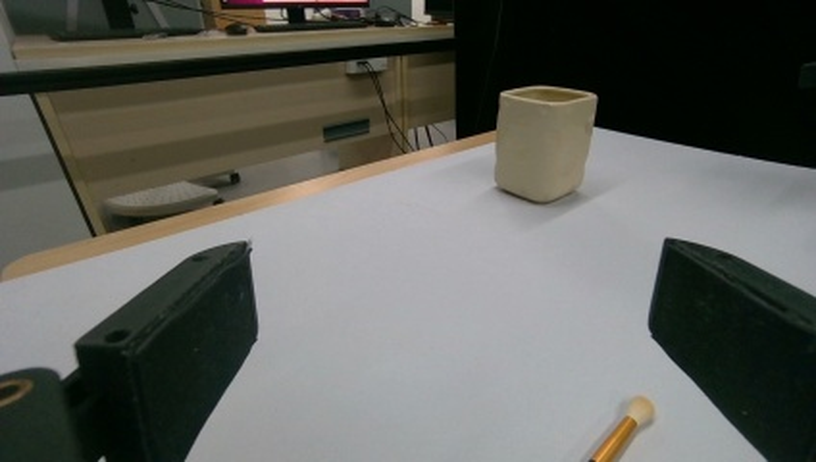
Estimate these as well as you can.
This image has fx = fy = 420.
The cup measures 9.5 cm across.
The cup sits 40.2 cm from the camera.
Along the camera's viewing axis, the makeup brush is 21.0 cm out.
The distance of the makeup brush @ column 637, row 416 from the cup @ column 545, row 124 is about 27.6 cm.
